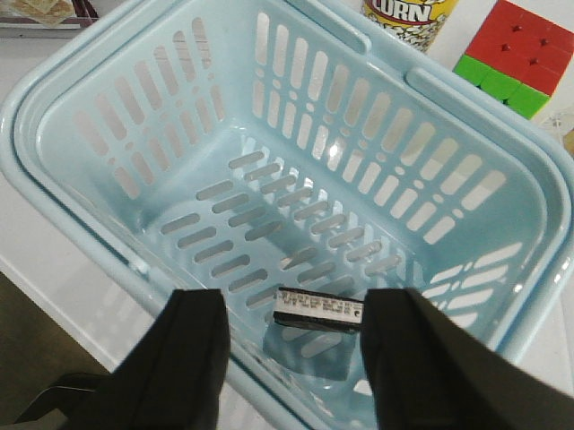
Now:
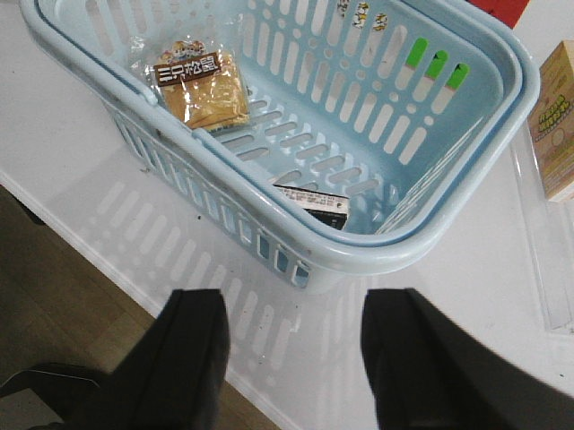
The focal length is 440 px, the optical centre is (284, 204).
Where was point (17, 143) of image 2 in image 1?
[18, 227]
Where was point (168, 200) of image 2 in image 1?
hidden
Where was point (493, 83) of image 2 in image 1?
[535, 203]
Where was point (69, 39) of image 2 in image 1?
[52, 192]
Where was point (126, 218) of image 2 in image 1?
[134, 310]
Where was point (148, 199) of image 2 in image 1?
hidden
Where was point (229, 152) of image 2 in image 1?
hidden
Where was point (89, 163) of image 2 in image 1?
hidden
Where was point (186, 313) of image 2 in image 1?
on the gripper
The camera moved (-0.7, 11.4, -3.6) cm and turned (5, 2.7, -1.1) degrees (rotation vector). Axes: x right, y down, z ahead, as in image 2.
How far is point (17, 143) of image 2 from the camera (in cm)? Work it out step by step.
Match in image 1: (18, 227)
Lens distortion: small
With the camera's turn undone = (18, 227) rotated by (-5, -2.7, 1.1) degrees = (-14, 262)
Shift in y = 262 - 143 = 119 px
Pixels from centre = 262 - 204 = 58 px
Depth = (focal length * move down - pixels from centre * move ahead) / shift = (440 * 11.4 - 58 * (-3.6)) / 119 = (5016 - (-208.8)) / 119 = 5224.8 / 119 = 43.9 cm
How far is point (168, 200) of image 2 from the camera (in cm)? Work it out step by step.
Match in image 1: hidden, so can't triangulate
Depth by eye ≈ 43.3 cm
